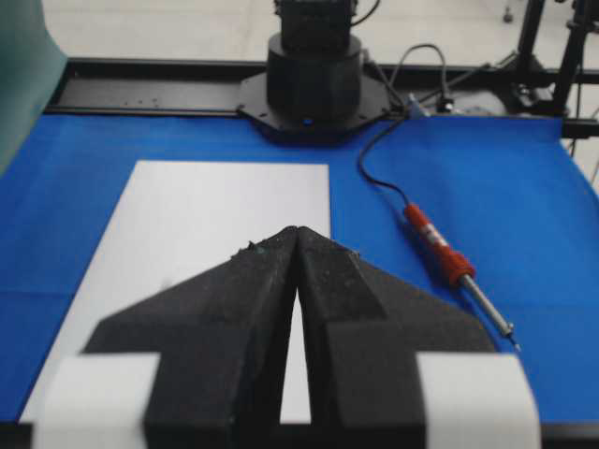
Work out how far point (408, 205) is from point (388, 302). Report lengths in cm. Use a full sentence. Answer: Taking depth into account, point (408, 205) and point (388, 302) are 48.2 centimetres apart.
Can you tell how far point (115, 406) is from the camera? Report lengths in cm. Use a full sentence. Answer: The camera is separated from point (115, 406) by 6.5 centimetres.
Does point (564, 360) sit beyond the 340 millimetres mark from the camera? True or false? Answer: true
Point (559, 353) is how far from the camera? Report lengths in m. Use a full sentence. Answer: The z-distance from the camera to point (559, 353) is 0.439 metres.
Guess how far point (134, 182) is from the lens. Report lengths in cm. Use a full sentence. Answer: Point (134, 182) has a depth from the camera of 62.9 centimetres.
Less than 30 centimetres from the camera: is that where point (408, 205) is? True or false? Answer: false
